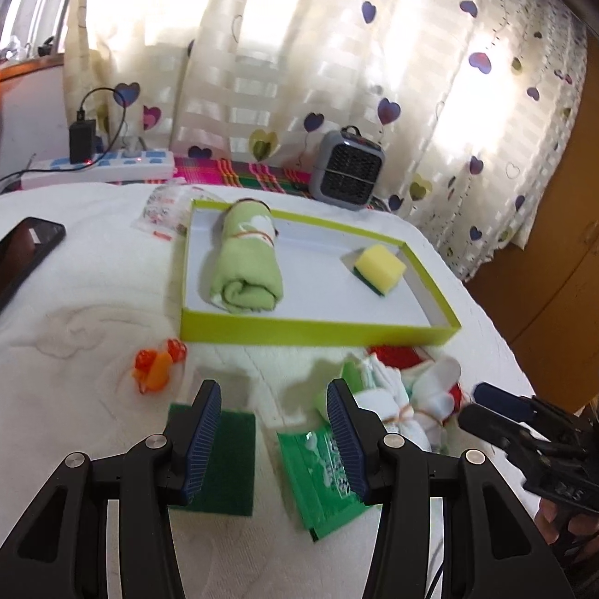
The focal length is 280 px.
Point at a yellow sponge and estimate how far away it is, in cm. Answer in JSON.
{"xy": [379, 267], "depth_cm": 28.4}
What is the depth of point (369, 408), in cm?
14.7
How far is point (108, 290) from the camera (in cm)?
20.3
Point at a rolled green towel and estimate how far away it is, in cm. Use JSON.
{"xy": [245, 257], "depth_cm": 20.7}
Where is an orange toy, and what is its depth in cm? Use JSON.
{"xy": [155, 363], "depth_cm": 16.2}
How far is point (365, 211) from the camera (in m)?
0.48
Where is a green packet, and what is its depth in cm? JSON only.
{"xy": [319, 479], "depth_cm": 14.6}
